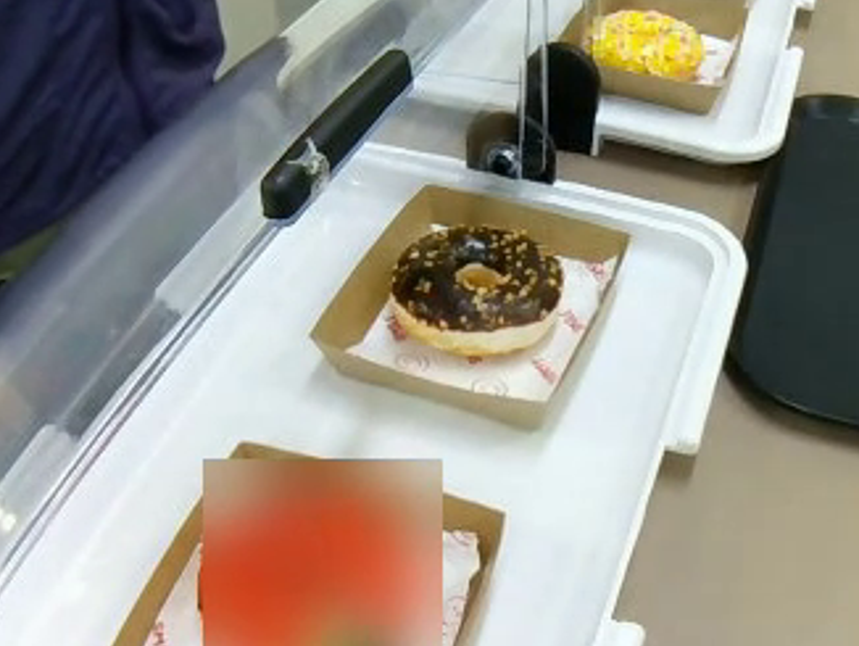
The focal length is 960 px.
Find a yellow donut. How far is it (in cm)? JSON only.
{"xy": [636, 40], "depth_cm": 70.5}
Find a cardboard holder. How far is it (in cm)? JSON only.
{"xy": [578, 238], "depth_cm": 56.3}
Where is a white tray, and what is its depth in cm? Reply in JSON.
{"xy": [570, 481], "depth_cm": 45.6}
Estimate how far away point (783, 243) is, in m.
0.600
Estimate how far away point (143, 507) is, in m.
0.426
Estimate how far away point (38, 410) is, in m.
0.239
